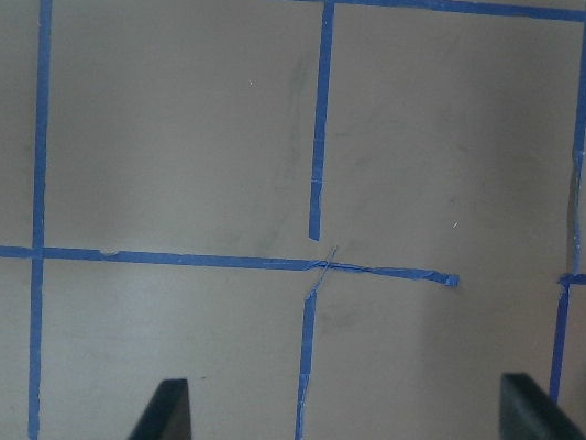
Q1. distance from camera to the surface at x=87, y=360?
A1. 468 millimetres

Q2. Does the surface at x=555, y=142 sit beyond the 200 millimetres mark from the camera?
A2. yes

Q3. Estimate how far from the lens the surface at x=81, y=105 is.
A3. 446 millimetres

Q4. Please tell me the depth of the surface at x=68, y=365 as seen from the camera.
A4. 468 millimetres

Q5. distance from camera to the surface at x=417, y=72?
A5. 450 millimetres

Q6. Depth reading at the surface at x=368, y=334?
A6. 473 millimetres

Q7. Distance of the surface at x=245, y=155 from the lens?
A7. 454 millimetres

